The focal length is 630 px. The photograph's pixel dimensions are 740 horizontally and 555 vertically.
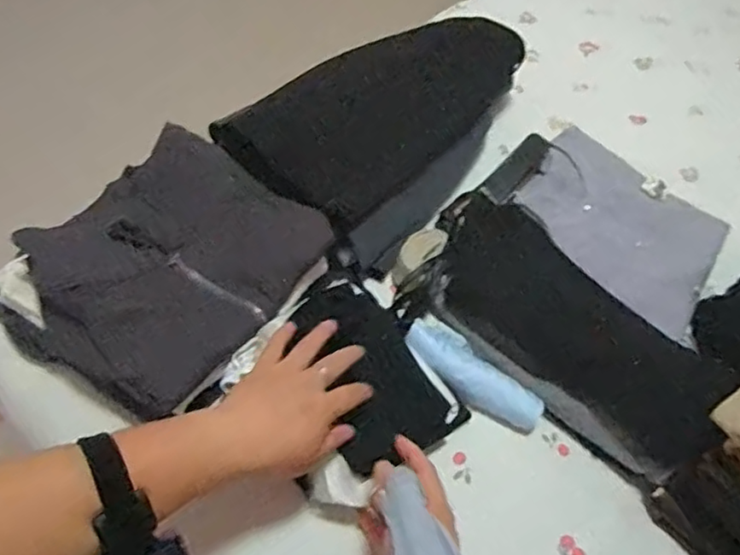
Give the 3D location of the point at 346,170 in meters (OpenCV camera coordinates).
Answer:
(-0.025, -0.116, 0.679)

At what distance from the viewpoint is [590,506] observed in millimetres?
635

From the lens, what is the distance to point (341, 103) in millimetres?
728

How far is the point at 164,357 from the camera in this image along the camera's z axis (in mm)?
570

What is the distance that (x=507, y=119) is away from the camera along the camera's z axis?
915 mm

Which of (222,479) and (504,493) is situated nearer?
(222,479)

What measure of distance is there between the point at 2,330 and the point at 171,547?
1.047 ft

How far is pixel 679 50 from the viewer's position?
106.1cm

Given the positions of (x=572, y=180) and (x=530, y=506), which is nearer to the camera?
(x=530, y=506)

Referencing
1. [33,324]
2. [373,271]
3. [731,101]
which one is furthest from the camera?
[731,101]

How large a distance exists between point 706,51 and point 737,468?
78.3cm

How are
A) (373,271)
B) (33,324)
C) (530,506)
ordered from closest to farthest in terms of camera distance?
(33,324)
(530,506)
(373,271)

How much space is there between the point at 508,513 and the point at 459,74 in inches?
20.58

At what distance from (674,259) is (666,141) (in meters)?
0.252

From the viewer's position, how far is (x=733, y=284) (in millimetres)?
810

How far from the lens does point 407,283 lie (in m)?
0.681

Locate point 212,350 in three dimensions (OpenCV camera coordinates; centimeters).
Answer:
(-14.5, 6.7, 57.8)

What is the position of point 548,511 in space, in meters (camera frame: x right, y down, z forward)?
(0.180, 0.236, 0.636)

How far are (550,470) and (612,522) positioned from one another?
74 millimetres

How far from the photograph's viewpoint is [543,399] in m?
0.658

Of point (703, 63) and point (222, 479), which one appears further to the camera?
point (703, 63)

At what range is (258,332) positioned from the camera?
0.585 m

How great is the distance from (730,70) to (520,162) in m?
0.491
